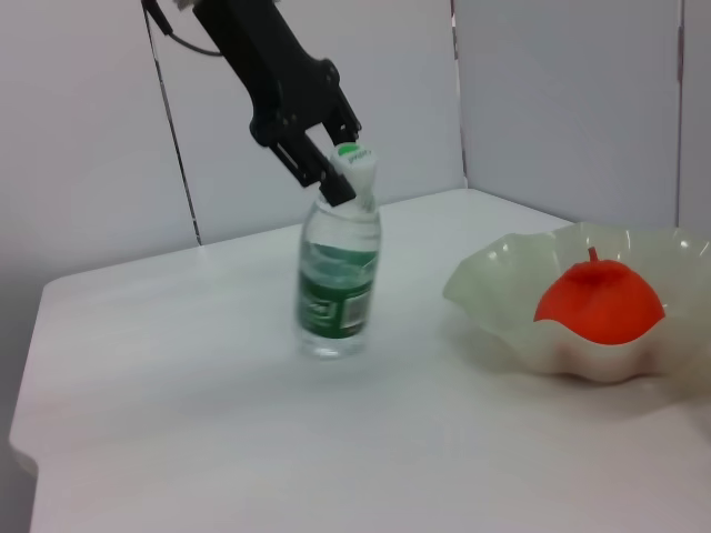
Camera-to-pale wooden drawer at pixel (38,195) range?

I don't see any pale wooden drawer in this image.

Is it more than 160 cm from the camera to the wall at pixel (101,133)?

no

